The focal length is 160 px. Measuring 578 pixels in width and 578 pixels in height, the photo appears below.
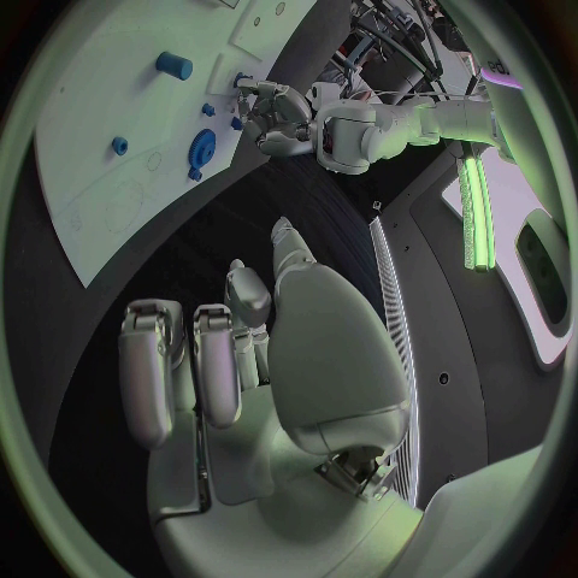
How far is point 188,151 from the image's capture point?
203 millimetres

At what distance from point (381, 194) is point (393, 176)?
0.335 m

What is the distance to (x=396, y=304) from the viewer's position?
4.935ft

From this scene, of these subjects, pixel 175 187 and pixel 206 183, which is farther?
pixel 206 183

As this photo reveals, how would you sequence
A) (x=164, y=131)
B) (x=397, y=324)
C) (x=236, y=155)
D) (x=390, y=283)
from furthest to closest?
1. (x=390, y=283)
2. (x=397, y=324)
3. (x=236, y=155)
4. (x=164, y=131)

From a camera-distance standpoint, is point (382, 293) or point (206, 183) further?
point (382, 293)

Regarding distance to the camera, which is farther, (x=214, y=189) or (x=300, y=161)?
(x=300, y=161)

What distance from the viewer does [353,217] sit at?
2153 mm

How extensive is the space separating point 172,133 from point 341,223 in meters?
1.780

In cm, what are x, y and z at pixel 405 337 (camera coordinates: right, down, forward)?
(112.4, 36.3, 123.7)

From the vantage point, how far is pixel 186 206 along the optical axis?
0.324 m

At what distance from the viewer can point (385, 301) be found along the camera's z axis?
1.637 meters

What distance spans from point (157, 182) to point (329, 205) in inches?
69.90

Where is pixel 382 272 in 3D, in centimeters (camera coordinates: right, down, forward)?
(129.3, -17.3, 191.0)

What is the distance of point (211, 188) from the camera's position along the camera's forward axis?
15.32 inches

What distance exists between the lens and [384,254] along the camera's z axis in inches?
79.10

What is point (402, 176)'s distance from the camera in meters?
2.011

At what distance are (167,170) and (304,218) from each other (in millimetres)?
1085

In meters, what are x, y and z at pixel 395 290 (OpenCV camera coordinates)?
(1.275, 0.016, 1.605)

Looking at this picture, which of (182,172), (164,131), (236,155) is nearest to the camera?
(164,131)

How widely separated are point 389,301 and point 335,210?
1044mm

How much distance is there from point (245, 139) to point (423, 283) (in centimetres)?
182.7

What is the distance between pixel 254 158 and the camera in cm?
54.2
